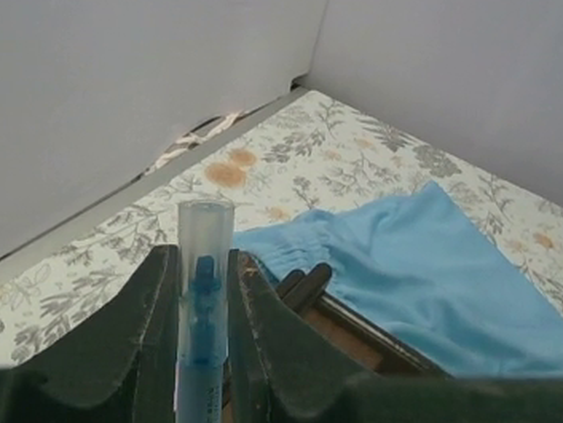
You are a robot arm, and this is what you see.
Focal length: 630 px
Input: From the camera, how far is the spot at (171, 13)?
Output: roughly 0.524 meters
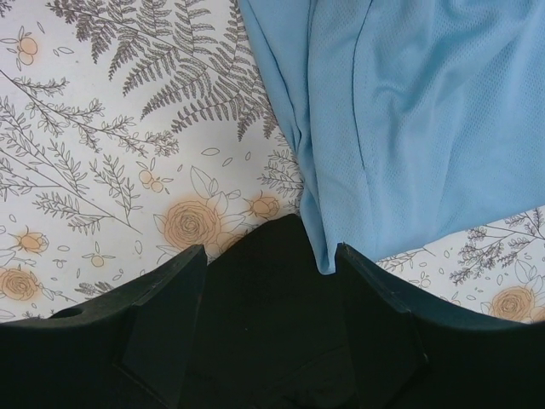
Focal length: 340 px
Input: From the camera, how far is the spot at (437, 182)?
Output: roughly 0.225 meters
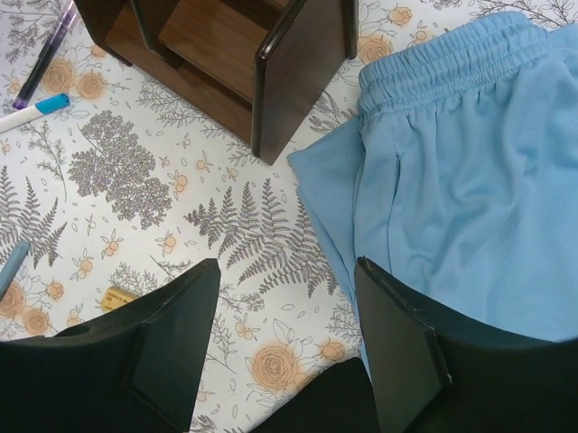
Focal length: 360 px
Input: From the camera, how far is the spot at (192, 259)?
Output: roughly 0.338 meters
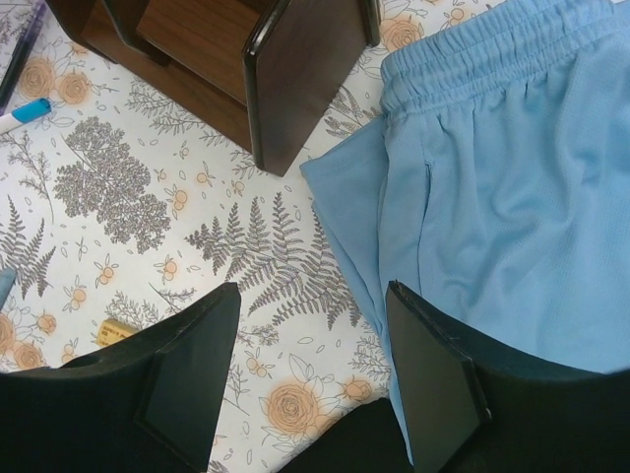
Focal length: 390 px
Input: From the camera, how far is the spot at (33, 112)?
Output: roughly 0.337 meters
